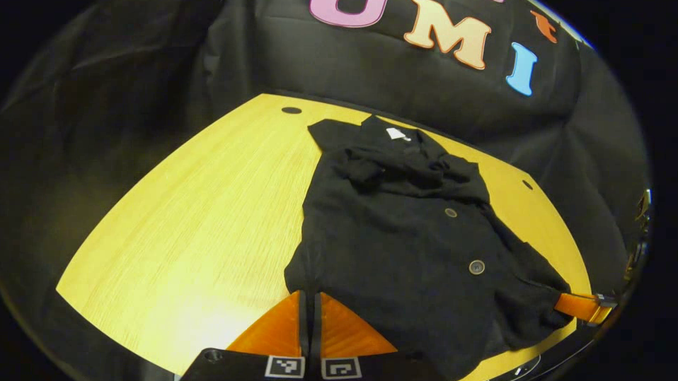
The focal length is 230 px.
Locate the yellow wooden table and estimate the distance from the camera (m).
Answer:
(180, 227), 0.194 m

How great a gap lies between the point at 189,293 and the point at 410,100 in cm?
88.9

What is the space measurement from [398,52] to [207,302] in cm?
88.4

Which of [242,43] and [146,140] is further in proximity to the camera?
[242,43]

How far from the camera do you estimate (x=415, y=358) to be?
6.1 centimetres

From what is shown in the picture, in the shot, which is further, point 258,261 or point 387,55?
point 387,55

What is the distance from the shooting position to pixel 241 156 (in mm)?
325

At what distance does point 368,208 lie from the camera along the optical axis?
0.271 meters

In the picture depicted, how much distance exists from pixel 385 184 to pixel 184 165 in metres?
0.304

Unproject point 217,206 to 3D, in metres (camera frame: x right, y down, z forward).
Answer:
(-0.141, 0.019, 0.233)

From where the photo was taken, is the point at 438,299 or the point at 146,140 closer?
the point at 438,299

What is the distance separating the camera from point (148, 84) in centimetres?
35.9

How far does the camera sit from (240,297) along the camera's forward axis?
157mm

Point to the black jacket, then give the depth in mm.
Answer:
(407,242), 251 mm

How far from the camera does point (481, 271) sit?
0.760 feet

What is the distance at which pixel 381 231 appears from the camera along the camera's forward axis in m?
0.258

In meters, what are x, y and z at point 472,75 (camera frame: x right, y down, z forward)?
(0.525, -0.501, 0.639)

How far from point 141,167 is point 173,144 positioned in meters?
0.183

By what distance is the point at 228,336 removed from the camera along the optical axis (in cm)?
12.5
